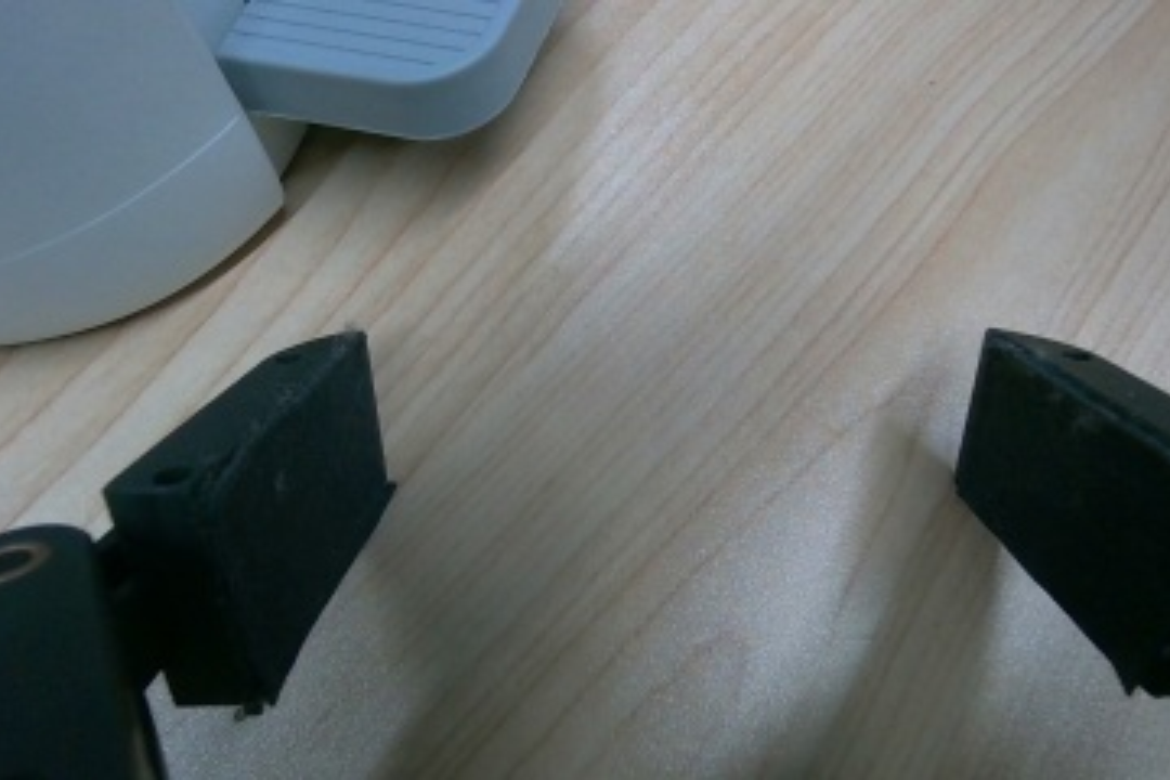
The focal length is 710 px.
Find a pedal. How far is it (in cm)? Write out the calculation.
Pixel: (385, 56)
Edge pixels: (225, 69), (528, 69)
Size in pixels = 528 − 225 = 303 px
Real size ≈ 3.9 cm
Depth = focal length × real size ÷ size in pixels = 710 × 3.9 ÷ 303 = 9.1 cm
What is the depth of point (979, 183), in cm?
12.2
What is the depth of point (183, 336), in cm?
10.8
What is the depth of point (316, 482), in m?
0.07
